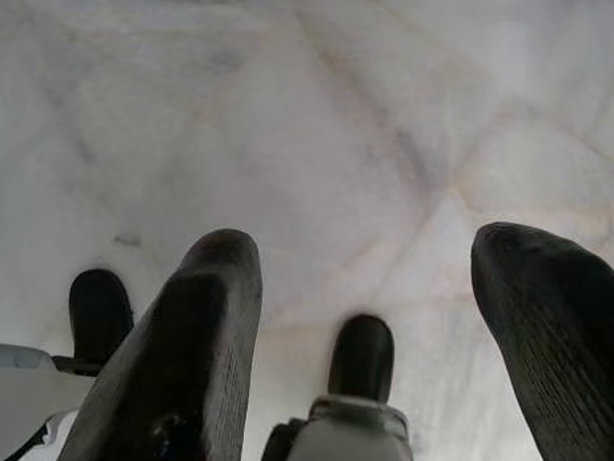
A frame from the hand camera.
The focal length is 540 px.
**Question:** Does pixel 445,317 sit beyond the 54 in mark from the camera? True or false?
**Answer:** False

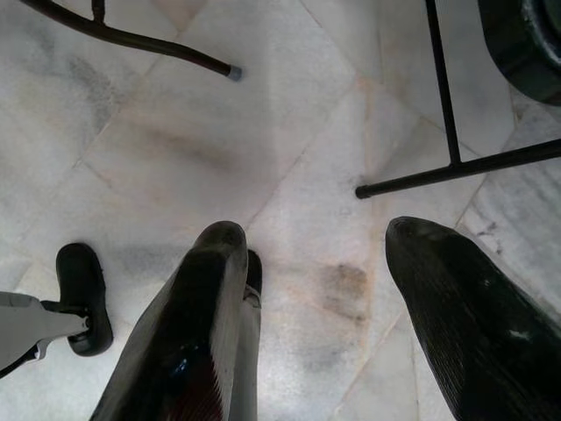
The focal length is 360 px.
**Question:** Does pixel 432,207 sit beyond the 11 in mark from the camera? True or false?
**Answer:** True

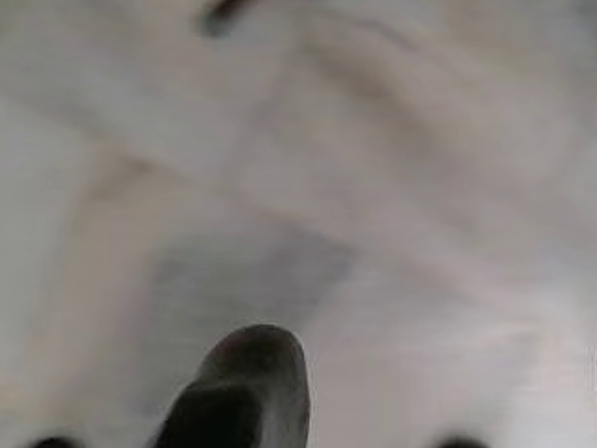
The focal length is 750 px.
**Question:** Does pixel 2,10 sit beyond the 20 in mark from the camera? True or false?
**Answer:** True

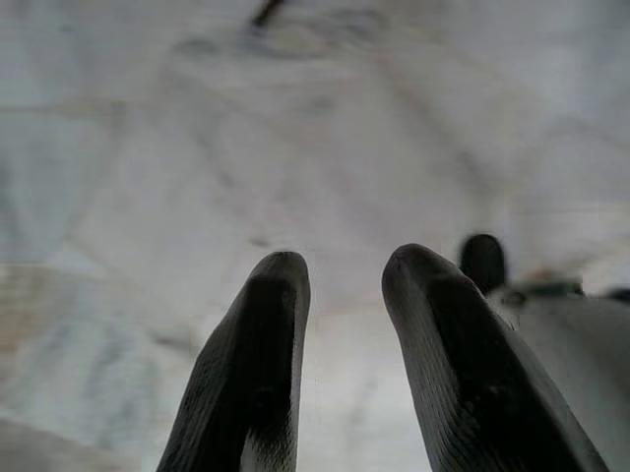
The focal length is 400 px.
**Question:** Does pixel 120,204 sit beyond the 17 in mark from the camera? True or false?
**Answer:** True

